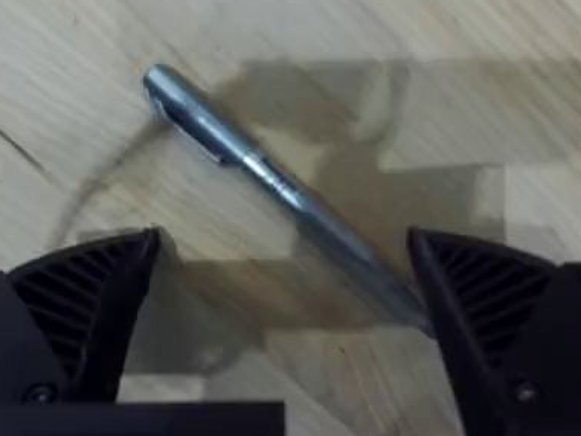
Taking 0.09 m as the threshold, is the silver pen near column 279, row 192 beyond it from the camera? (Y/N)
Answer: Y.
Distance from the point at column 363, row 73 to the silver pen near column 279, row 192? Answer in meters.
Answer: 0.052 m.
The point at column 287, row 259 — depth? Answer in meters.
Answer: 0.210 m.
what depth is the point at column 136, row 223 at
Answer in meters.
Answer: 0.209 m.
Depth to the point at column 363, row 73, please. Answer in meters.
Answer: 0.197 m.
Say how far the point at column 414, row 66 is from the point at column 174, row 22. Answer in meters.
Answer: 0.086 m.
